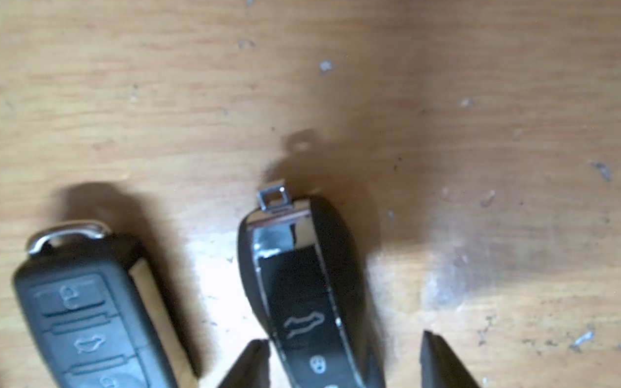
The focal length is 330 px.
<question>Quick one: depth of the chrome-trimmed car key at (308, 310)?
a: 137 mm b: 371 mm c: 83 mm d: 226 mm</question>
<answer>c: 83 mm</answer>
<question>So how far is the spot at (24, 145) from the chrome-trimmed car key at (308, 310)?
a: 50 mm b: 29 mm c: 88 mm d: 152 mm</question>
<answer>c: 88 mm</answer>
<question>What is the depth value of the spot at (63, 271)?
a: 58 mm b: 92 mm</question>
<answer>b: 92 mm</answer>
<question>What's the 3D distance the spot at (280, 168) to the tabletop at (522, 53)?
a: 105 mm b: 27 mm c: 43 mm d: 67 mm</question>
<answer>d: 67 mm</answer>
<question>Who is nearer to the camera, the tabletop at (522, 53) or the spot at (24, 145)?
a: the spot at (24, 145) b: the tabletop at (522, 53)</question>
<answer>b: the tabletop at (522, 53)</answer>
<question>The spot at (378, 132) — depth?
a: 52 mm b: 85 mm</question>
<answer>b: 85 mm</answer>
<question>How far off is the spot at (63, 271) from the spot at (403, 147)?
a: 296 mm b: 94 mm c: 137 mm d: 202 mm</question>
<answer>b: 94 mm</answer>
